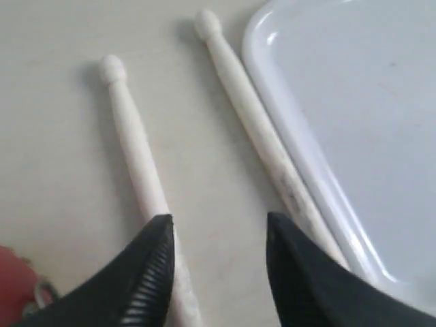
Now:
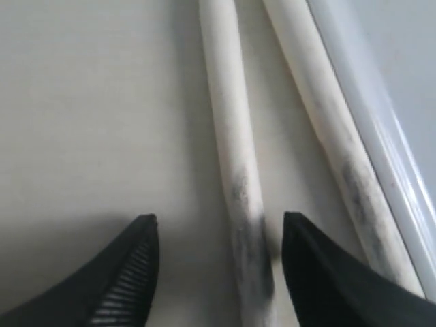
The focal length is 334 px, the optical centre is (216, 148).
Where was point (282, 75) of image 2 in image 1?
[234, 119]
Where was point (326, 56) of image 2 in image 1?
[261, 105]
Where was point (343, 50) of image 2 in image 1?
[271, 100]
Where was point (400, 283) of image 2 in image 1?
[327, 249]
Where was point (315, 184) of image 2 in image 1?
[264, 189]
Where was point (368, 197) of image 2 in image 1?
[298, 192]
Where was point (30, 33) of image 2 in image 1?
[69, 108]
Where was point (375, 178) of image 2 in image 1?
[302, 180]
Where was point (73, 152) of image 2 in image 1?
[99, 181]
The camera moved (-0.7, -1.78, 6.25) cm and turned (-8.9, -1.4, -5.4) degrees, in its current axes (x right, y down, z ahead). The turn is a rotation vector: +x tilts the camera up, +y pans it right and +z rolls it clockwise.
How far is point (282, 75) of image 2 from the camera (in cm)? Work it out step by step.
Match in image 1: (234, 119)
Lens distortion: small
With the camera's turn undone = (234, 119) rotated by (8.9, 1.4, 5.4) degrees = (248, 68)
Shift in x = 248 - 282 = -34 px
Pixels from centre = 248 - 216 = 32 px
Depth = (focal length * move right - pixels from centre * move ahead) / shift = (334 * (-0.7) - 32 * 6.25) / (-34) = (-233.8 - 200) / (-34) = -433.8 / (-34) = 12.8 cm
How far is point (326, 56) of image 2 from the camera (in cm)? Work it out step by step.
Match in image 1: (261, 105)
Lens distortion: small
With the camera's turn undone = (261, 105) rotated by (8.9, 1.4, 5.4) degrees = (277, 56)
Shift in x = 277 - 326 = -49 px
Pixels from centre = 277 - 216 = 61 px
Depth = (focal length * move right - pixels from centre * move ahead) / shift = (334 * (-0.7) - 61 * 6.25) / (-49) = (-233.8 - 381.25) / (-49) = -615.05 / (-49) = 12.6 cm
